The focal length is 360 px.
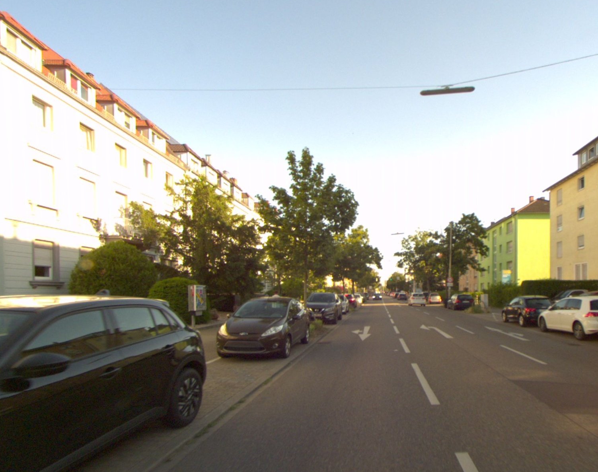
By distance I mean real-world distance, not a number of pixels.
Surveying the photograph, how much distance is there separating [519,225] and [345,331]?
128ft

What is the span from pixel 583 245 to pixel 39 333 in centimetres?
3736

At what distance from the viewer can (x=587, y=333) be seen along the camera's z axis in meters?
9.54

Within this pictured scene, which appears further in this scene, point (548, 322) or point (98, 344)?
point (548, 322)

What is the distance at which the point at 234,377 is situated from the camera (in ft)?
24.3

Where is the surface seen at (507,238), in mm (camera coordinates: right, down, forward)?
(29653, -43, 47269)

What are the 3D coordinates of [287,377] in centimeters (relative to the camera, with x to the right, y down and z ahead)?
(-21, 293, 737)

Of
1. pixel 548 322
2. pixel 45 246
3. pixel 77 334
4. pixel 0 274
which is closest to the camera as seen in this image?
pixel 77 334

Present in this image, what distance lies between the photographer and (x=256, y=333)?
27.5 feet

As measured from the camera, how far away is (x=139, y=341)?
13.3ft

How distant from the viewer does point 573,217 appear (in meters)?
30.4

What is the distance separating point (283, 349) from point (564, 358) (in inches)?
290

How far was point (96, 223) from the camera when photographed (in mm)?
21522

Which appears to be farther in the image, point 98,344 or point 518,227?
point 518,227

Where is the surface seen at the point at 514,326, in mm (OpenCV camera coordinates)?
(10618, 4329, 15702)

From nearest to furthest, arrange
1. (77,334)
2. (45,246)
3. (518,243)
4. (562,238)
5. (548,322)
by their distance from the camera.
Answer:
1. (77,334)
2. (548,322)
3. (45,246)
4. (562,238)
5. (518,243)

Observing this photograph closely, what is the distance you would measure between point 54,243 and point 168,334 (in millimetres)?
17221

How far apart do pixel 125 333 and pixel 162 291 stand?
13345 mm

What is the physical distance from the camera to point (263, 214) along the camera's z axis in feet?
44.9

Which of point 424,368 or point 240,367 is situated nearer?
point 424,368

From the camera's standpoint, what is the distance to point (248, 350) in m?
8.12

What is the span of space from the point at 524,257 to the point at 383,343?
41113 mm

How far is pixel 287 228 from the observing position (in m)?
13.4
